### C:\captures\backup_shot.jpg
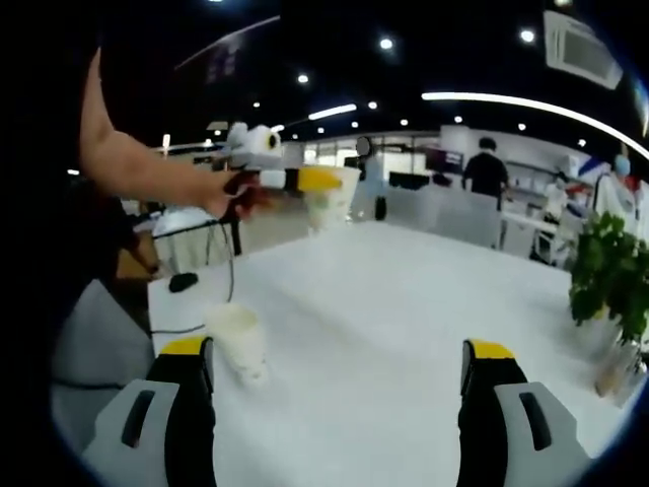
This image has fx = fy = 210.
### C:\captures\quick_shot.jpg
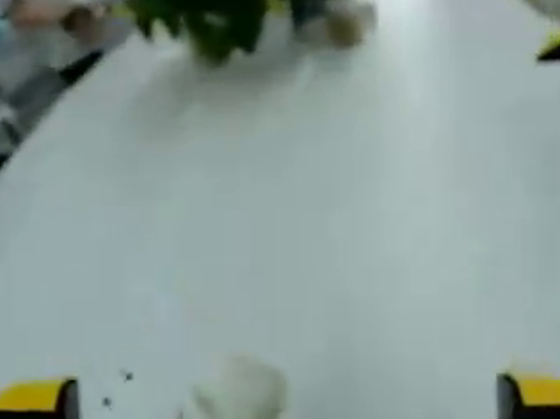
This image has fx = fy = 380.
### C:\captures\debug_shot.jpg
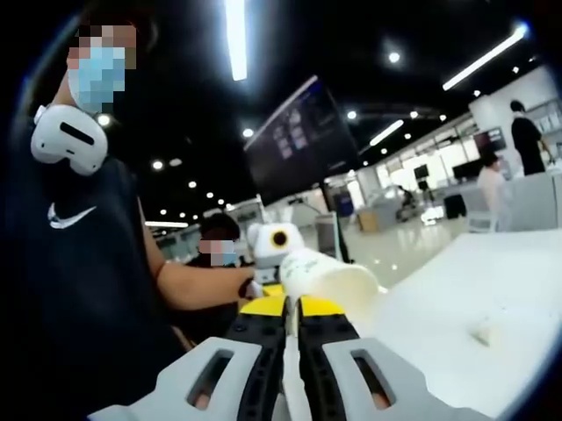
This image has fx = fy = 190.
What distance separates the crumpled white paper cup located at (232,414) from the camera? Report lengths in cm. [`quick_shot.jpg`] 22.7 centimetres
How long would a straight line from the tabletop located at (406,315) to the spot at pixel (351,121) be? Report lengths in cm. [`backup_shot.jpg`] 605.3 centimetres
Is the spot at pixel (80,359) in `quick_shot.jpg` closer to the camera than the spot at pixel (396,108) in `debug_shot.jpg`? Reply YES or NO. YES
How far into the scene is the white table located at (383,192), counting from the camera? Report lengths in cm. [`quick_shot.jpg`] 37.9 centimetres
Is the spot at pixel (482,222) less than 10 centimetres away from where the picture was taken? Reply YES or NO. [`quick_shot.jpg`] NO
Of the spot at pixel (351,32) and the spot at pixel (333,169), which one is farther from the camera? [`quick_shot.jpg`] the spot at pixel (351,32)
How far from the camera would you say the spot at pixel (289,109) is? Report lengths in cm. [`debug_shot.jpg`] 63.7 centimetres
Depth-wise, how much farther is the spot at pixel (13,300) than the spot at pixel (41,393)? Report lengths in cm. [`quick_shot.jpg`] 32.6 centimetres
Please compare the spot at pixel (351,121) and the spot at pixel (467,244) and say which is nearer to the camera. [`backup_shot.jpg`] the spot at pixel (467,244)
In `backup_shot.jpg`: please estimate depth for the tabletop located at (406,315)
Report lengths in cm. 42.8 centimetres
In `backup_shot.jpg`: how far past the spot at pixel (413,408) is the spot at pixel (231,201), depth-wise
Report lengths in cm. 8.3 centimetres
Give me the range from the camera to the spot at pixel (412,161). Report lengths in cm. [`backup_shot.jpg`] 511.8 centimetres
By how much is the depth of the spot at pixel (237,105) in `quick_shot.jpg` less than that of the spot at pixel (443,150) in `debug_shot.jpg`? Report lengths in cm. 331.5 centimetres
